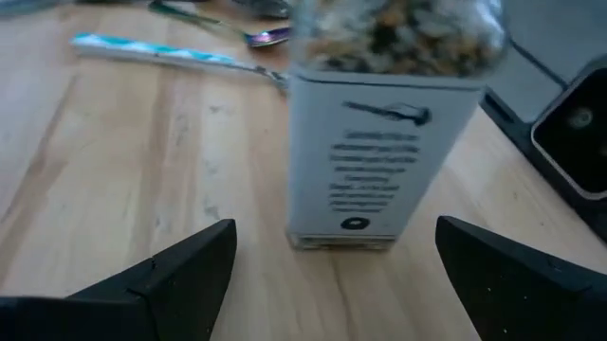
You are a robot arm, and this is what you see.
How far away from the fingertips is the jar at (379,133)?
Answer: 2.0 inches.
